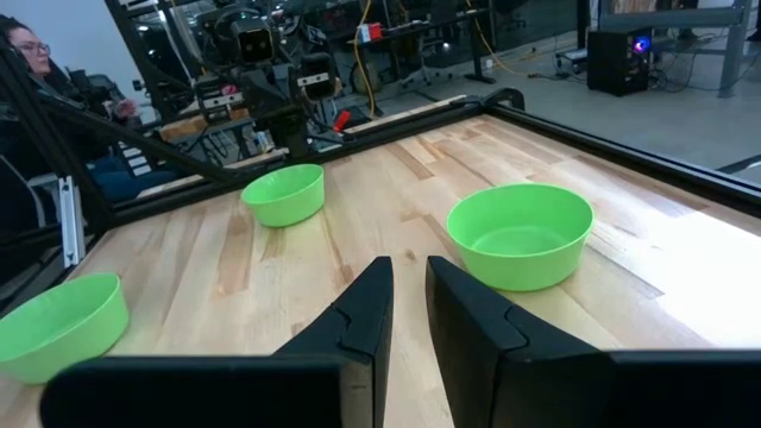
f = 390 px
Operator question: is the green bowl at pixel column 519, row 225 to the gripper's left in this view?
No.
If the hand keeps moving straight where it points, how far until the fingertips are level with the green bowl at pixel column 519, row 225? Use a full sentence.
In the gripper's forward direction, the gap from the tips to the green bowl at pixel column 519, row 225 measures 0.260 m.
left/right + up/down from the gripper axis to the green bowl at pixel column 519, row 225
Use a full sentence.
The alignment correction needed for the green bowl at pixel column 519, row 225 in the gripper's frame is 0.127 m right and 0.093 m down.
